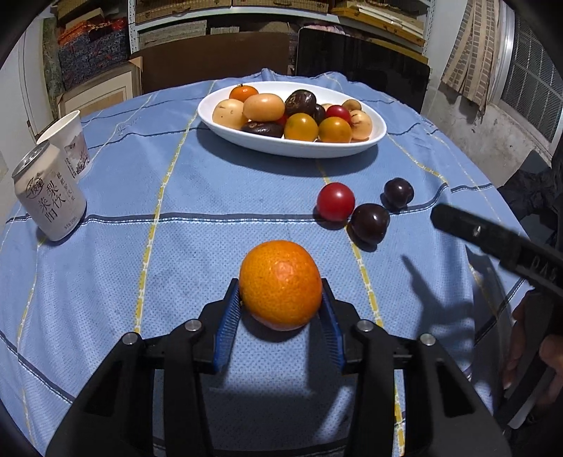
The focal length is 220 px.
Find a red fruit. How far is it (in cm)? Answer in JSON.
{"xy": [335, 200], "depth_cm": 15.4}
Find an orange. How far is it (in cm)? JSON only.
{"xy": [280, 284], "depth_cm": 8.9}
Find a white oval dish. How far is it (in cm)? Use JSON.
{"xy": [280, 146], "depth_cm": 18.5}
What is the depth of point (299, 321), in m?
0.093
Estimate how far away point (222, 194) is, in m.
0.180
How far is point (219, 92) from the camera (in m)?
0.276
